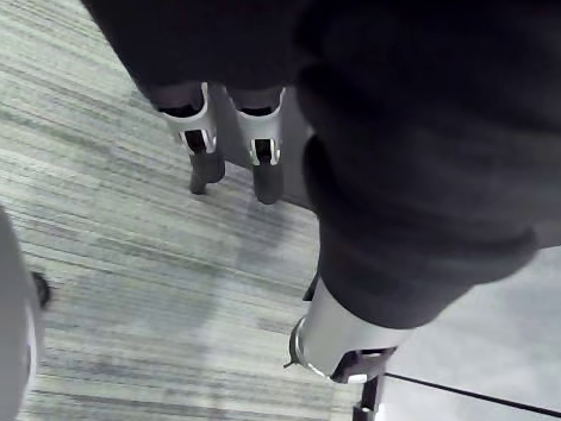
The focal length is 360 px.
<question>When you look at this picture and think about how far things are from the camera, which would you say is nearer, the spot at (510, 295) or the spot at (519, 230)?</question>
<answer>The spot at (519, 230)</answer>
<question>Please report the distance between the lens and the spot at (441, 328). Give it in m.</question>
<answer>0.630 metres</answer>
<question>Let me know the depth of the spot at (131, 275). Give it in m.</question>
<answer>0.569 metres</answer>
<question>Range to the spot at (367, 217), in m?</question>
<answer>0.079 metres</answer>
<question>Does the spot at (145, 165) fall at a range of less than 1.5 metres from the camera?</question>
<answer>Yep</answer>
